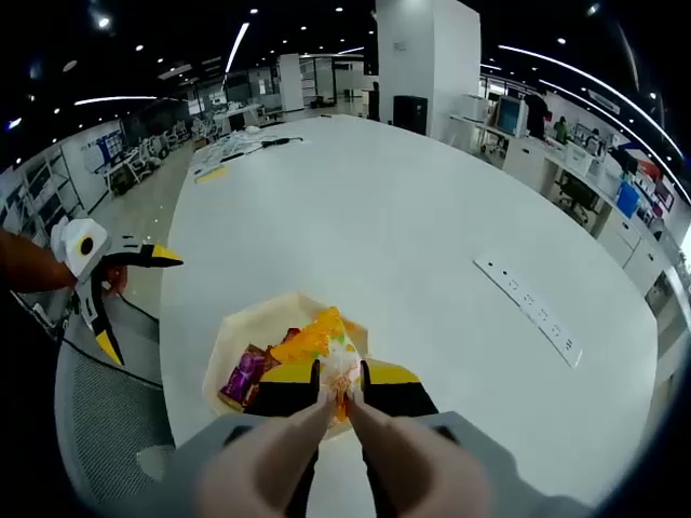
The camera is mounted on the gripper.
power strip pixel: (529, 311)
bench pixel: (432, 216)
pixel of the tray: (232, 334)
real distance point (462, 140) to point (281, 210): 3074 millimetres
